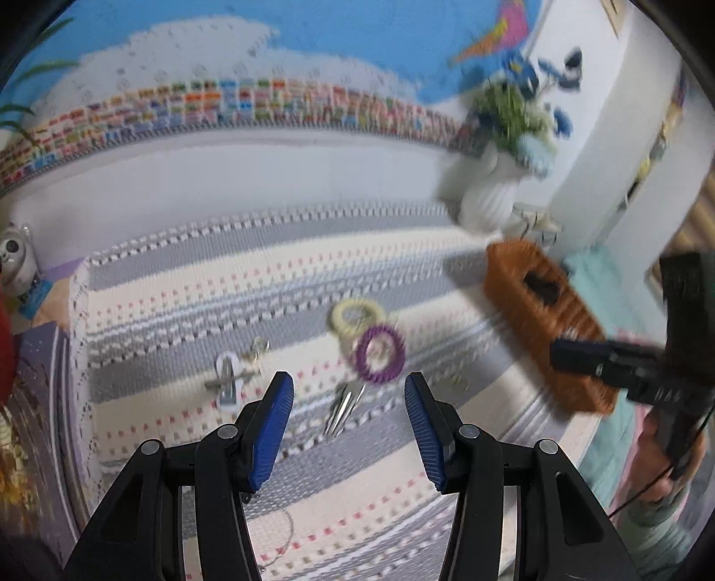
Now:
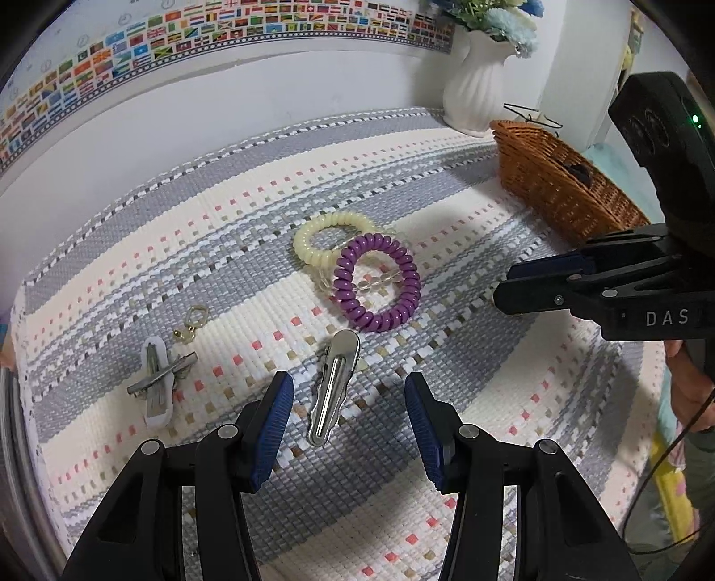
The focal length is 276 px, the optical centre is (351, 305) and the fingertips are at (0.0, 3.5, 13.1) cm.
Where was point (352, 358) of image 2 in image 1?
[357, 395]
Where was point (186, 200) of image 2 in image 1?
[253, 250]
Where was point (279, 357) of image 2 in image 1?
[313, 385]
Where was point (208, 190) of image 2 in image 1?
[271, 247]
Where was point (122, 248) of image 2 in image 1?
[197, 271]
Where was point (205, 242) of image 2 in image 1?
[268, 292]
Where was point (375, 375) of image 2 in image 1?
[367, 408]
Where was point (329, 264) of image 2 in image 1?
[351, 336]
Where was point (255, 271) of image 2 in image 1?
[303, 325]
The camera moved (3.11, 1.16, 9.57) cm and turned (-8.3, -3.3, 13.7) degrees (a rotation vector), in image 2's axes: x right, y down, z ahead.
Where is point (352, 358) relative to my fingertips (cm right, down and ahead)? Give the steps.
Same point in image 1: (357, 395)
Lens distortion: too large to triangulate
Depth ≈ 13.5 cm
Right of the camera = (x − centre x) × depth / focal length = (352 − 351) × 13.5 / 276 = 0.0 cm
Down from the camera = (y − centre y) × depth / focal length = (358 − 305) × 13.5 / 276 = 2.6 cm
From the fingertips = (right, down, depth) − fingertips = (0.0, 2.6, 13.5) − (0.0, 3.5, 13.1) = (0.0, -0.9, 0.4) cm
Would the fingertips close on that exact spot? maybe
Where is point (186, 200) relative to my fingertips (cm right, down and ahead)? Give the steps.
Same point in image 1: (253, 250)
Lens distortion: too large to triangulate
Depth ≈ 19.2 cm
Right of the camera ≈ -14.1 cm
Down from the camera ≈ -8.9 cm
From the fingertips = (right, down, depth) − fingertips = (-14.1, -8.9, 19.2) − (0.0, 3.5, 13.1) = (-14.1, -12.4, 6.1) cm
Would the fingertips close on that exact spot? no
